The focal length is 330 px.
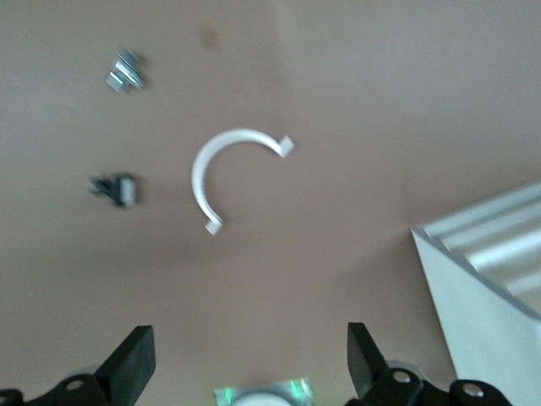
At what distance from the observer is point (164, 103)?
500 millimetres

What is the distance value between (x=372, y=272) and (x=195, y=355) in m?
0.368

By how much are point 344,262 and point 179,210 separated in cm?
30.1

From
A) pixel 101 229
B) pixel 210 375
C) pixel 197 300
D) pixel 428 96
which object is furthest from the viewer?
pixel 210 375

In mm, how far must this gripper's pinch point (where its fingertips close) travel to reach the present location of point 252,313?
460

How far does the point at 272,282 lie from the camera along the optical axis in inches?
23.20

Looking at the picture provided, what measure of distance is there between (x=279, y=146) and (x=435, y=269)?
1.046 ft

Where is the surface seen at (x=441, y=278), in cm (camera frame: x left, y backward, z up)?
(-26.6, -51.4, -11.4)

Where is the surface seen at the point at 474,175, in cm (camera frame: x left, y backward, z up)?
(-34.3, -55.3, 5.3)

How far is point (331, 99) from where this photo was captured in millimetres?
510

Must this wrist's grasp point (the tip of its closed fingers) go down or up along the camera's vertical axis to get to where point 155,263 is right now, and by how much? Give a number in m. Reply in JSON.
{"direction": "down", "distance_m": 0.037}

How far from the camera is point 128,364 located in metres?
0.123

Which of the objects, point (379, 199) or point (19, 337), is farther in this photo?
point (19, 337)

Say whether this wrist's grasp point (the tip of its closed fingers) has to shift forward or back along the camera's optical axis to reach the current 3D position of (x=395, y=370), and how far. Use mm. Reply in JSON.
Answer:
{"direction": "back", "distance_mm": 56}

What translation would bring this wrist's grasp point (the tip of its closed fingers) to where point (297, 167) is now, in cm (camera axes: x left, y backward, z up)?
(-4.9, -37.2, 12.6)

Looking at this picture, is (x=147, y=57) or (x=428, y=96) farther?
(x=428, y=96)

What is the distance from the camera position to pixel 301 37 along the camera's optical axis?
484mm

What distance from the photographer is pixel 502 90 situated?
517mm

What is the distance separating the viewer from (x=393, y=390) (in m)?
0.098

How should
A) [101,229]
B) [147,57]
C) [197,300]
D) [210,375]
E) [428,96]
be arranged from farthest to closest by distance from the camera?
1. [210,375]
2. [197,300]
3. [101,229]
4. [428,96]
5. [147,57]

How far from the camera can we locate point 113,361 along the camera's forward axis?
0.386 ft

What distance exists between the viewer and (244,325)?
609mm

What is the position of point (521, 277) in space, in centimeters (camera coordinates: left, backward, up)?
(-29.2, -38.1, -8.3)

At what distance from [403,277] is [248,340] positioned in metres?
0.312

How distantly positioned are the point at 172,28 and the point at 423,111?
1.330 ft

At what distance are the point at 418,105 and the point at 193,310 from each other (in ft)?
1.706

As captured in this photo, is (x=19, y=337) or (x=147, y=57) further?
(x=19, y=337)
